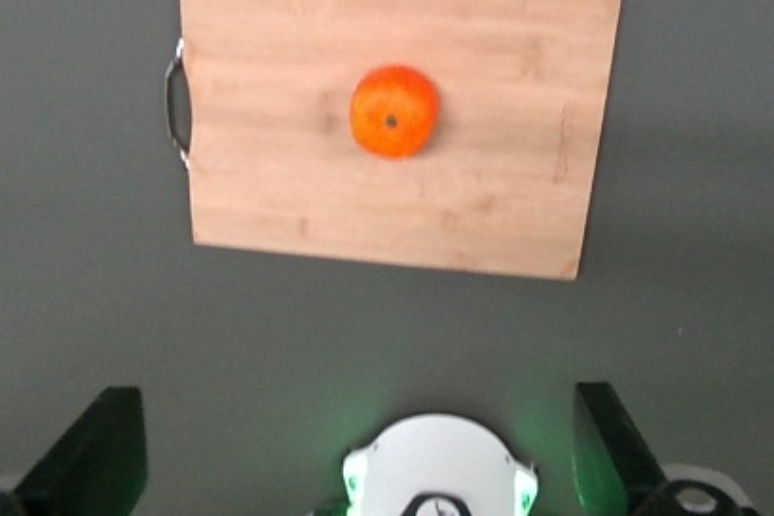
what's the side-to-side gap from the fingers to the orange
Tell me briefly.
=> 1 millimetre to the right or so.
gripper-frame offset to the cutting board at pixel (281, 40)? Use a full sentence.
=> You'd move 87 millimetres to the left, 114 millimetres up and 414 millimetres forward.
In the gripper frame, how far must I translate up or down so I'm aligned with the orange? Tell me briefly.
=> Estimate: 69 millimetres up.
